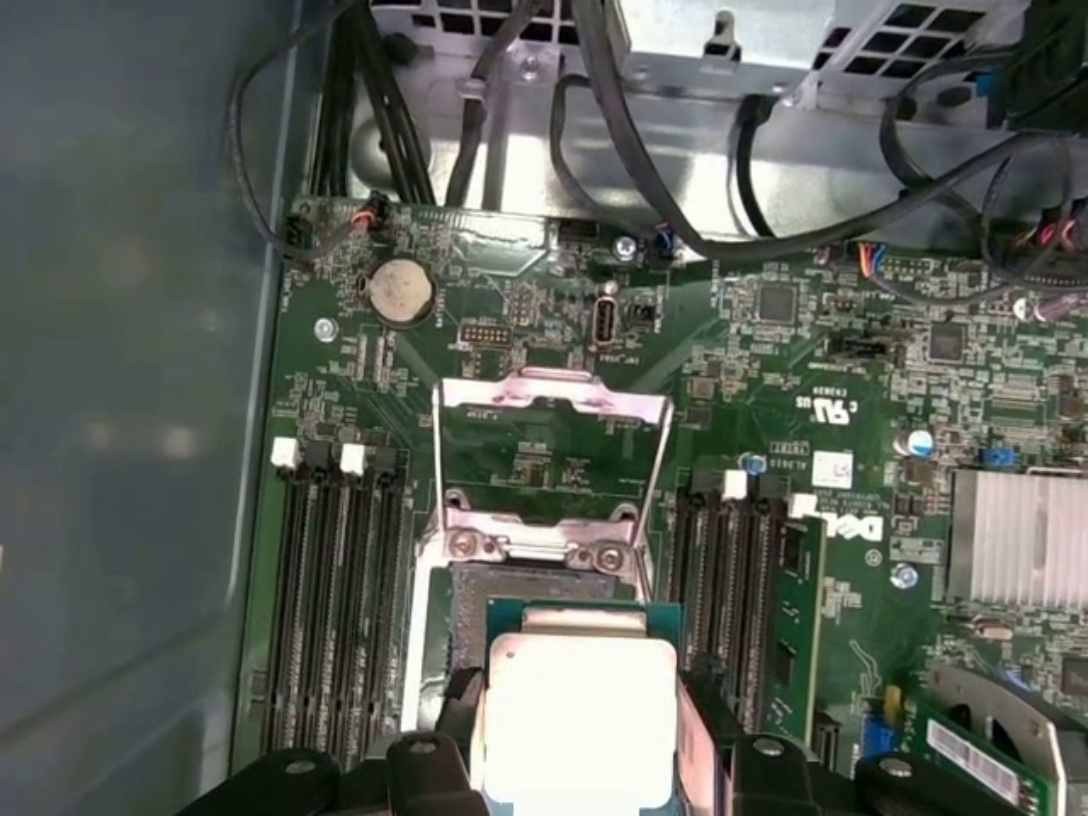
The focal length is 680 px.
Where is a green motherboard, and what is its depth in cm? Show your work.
Location: (847, 400)
Opposite edges: (261, 486), (955, 492)
Apparent span = √((955 − 261)² + (492 − 486)²) = 694 px
Physical span ≈ 22.7 cm
Distance from the camera = focal length × physical span / apparent span = 680 × 22.7 / 694 = 22.2 cm
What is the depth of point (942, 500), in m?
0.222
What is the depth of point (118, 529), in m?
0.148
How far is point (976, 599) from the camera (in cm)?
20.9
